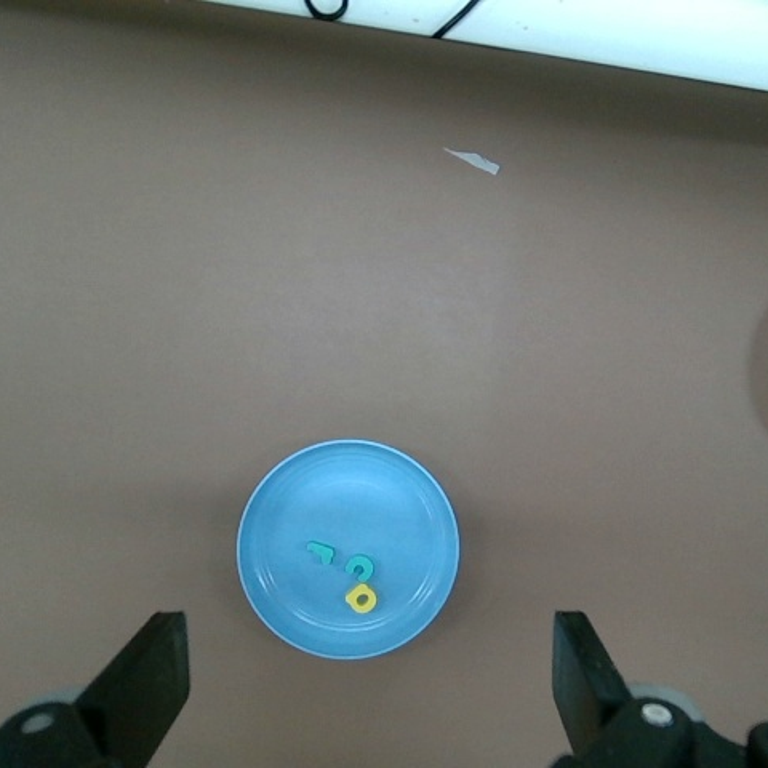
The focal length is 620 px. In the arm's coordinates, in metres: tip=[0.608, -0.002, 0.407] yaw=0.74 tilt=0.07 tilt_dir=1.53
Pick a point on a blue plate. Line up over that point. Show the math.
Blue plate: pixel (348, 544)
Spot straight below the gripper: (377, 445)
Offset right in the picture ≈ -0.030 m
Offset up in the picture ≈ -0.093 m
Picture right, in the arm's axes = (cos(yaw), sin(yaw)) = (cos(0.74), sin(0.74)) = (0.738, 0.674)
Picture up, in the arm's axes = (-sin(yaw), cos(yaw)) = (-0.674, 0.738)
Move = offset right × picture right + offset up × picture up = -0.030 × (0.738, 0.674) + (-0.093) × (-0.674, 0.738) = (0.041, -0.089) m
New position = tip + move = (0.608, -0.002) + (0.041, -0.089) = (0.649, -0.091) m
Length of the move = √(0.041² + (-0.089)²) = 0.098 m
Already lined up (within 0.02 m)? 0.098 ≥ 0.02, so no
